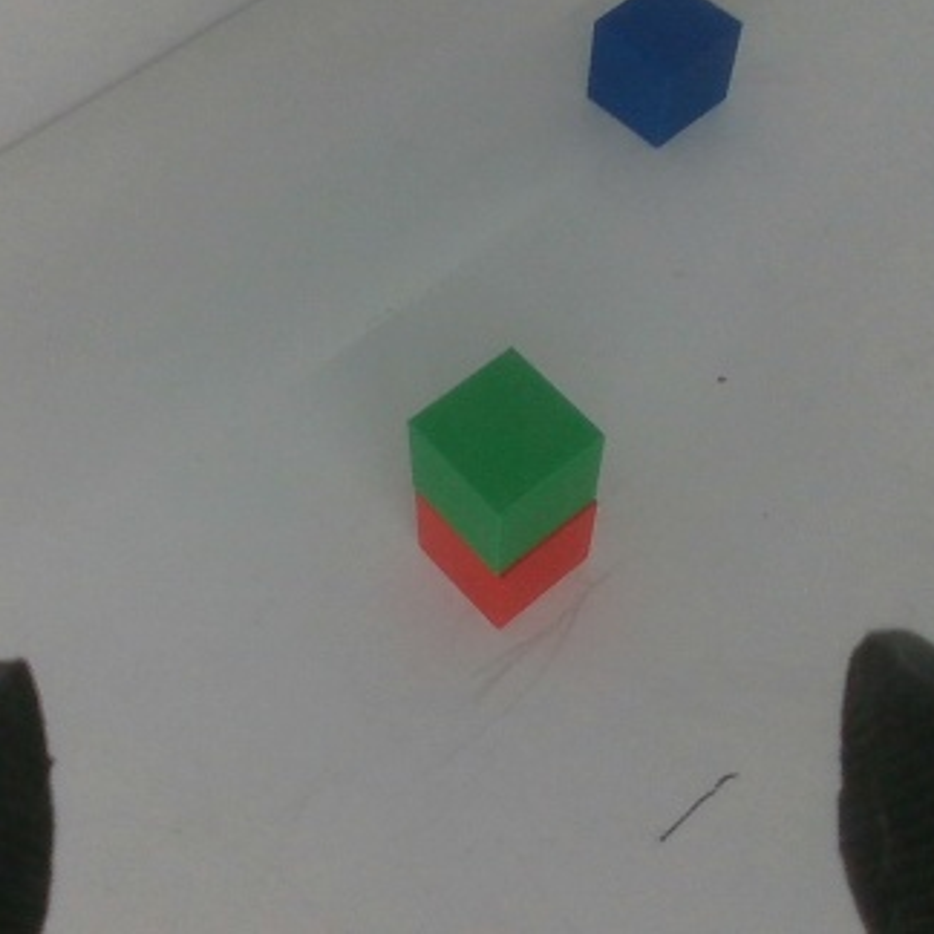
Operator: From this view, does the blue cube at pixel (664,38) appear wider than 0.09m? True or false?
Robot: false
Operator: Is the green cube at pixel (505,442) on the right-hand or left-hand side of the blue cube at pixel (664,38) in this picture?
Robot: left
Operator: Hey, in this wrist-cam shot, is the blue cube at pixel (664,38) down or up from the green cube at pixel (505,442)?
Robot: up
